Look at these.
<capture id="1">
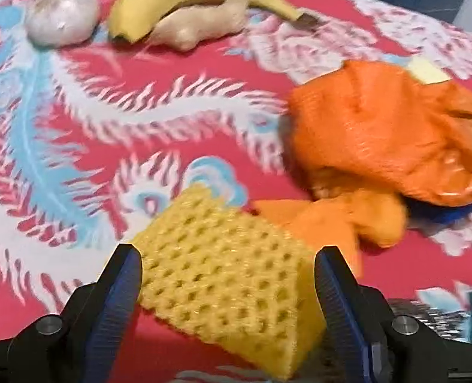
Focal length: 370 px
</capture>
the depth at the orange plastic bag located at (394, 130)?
17 centimetres.

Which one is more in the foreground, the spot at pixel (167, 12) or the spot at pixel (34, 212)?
The spot at pixel (34, 212).

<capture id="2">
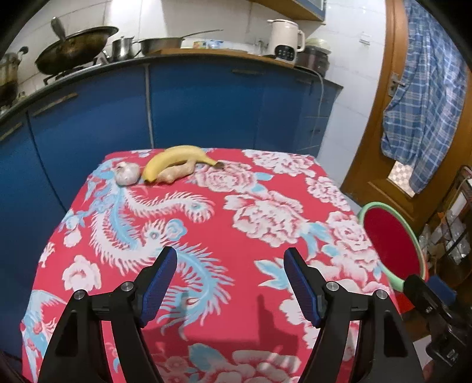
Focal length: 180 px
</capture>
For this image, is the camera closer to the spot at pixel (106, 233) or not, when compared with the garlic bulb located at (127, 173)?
Yes.

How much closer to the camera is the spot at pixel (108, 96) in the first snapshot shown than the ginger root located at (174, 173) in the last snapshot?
12 centimetres.

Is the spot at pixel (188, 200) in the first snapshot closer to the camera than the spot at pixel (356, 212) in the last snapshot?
Yes.

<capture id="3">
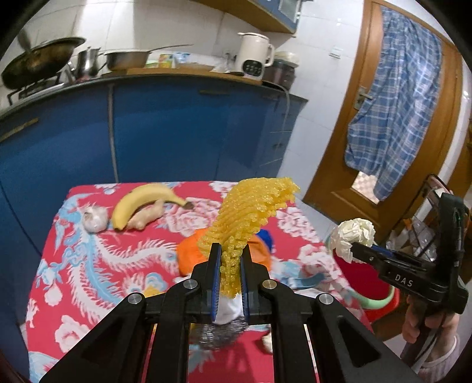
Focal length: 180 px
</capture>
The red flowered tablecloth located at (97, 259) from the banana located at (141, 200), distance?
14 centimetres.

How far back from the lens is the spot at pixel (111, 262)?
23 centimetres.

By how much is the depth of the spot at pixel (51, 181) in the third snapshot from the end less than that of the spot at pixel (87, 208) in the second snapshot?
9 centimetres.

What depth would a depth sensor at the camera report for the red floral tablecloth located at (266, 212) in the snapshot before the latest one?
29 centimetres.

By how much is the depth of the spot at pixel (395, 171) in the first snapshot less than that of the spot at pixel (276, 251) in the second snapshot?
7 centimetres.

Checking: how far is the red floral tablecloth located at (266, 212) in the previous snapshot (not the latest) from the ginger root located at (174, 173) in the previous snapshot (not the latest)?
18 centimetres.

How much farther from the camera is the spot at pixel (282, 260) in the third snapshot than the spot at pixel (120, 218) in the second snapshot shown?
5 centimetres.

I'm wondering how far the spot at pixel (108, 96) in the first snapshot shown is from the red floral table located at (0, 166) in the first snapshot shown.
8 centimetres.

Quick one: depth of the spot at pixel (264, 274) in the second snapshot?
21 centimetres.

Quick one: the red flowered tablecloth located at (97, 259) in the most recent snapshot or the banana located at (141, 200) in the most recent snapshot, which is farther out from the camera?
The banana.

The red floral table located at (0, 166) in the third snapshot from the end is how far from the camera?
17 centimetres.

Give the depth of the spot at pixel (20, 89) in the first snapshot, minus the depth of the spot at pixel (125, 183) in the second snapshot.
-10 centimetres.

